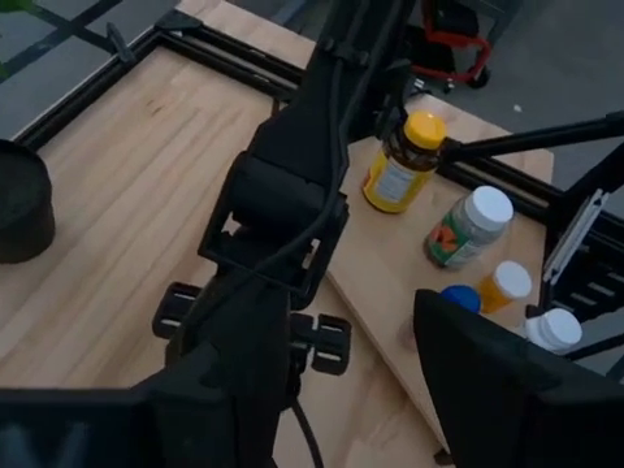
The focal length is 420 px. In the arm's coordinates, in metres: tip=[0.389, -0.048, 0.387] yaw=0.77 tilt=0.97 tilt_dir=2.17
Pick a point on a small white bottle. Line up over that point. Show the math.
Small white bottle: pixel (553, 329)
Going straight down, the gripper lands: below the image
Error right in the image ≈ 0.307 m
Error up in the image ≈ 0.123 m
Image right, in the arm's axes = (cos(yaw), sin(yaw)) = (cos(0.77), sin(0.77)) = (0.718, 0.696)
Image up, in the arm's axes = (-sin(yaw), cos(yaw)) = (-0.696, 0.718)
Move = error right × image right + error up × image up = 0.307 × (0.718, 0.696) + 0.123 × (-0.696, 0.718) = (0.135, 0.302) m
Goal = tip + move = (0.389, -0.048) + (0.135, 0.302) = (0.524, 0.254) m
Distance to move = √(0.135² + 0.302²) = 0.331 m
Lined up to begin with (within 0.02 m)? 0.331 ≥ 0.02, so no
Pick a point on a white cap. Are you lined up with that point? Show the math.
White cap: pixel (489, 209)
Going straight down, the gripper lands: below the image
Error right in the image ≈ 0.237 m
Error up in the image ≈ 0.240 m
Image right, in the arm's axes = (cos(yaw), sin(yaw)) = (cos(0.77), sin(0.77)) = (0.718, 0.696)
Image up, in the arm's axes = (-sin(yaw), cos(yaw)) = (-0.696, 0.718)
Move = error right × image right + error up × image up = 0.237 × (0.718, 0.696) + 0.240 × (-0.696, 0.718) = (0.003, 0.337) m
Goal = tip + move = (0.389, -0.048) + (0.003, 0.337) = (0.392, 0.289) m
Distance to move = √(0.003² + 0.337²) = 0.337 m
Lined up (within 0.02 m)? 0.337 ≥ 0.02, so no
